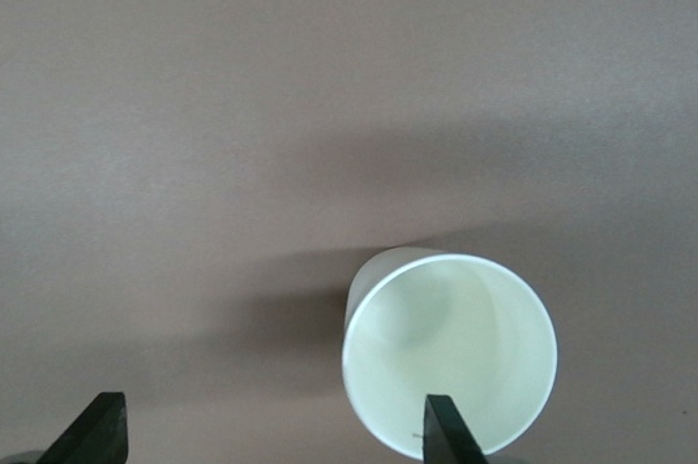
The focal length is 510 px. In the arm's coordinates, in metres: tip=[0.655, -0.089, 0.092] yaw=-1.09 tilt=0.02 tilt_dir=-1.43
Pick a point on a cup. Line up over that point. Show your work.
Cup: pixel (440, 322)
Going straight down, the gripper lands at: (284, 333)
Error right in the picture ≈ 0.080 m
Error up in the picture ≈ 0.004 m
Picture right, in the arm's axes = (cos(yaw), sin(yaw)) = (cos(-1.09), sin(-1.09)) = (0.462, -0.887)
Picture up, in the arm's axes = (-sin(yaw), cos(yaw)) = (0.887, 0.462)
Move = error right × picture right + error up × picture up = 0.080 × (0.462, -0.887) + 0.004 × (0.887, 0.462) = (0.041, -0.069) m
New position = tip + move = (0.655, -0.089) + (0.041, -0.069) = (0.696, -0.158) m
Distance to move = √(0.041² + (-0.069)²) = 0.080 m
Lined up already (within 0.02 m)? 0.080 ≥ 0.02, so no
